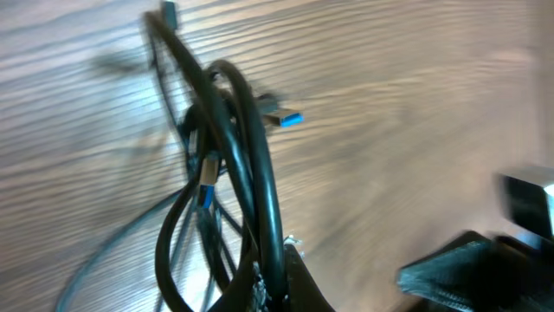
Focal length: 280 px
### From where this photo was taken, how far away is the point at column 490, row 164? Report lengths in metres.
0.583

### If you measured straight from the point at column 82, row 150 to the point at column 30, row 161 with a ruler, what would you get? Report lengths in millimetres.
34

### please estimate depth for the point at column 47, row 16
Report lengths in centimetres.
21.6

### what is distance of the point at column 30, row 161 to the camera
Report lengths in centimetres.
21.4

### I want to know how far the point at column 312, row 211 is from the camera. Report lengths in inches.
13.8

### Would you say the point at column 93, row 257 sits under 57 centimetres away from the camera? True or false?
True

